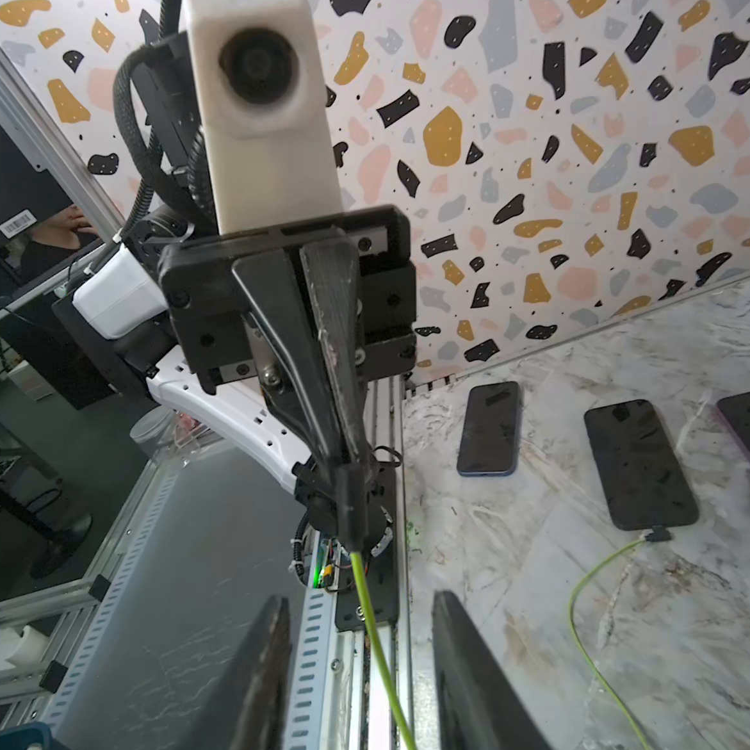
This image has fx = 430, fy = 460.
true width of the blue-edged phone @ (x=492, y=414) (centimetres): 6.9
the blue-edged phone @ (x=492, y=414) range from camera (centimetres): 58.1
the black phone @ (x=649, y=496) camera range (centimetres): 41.5
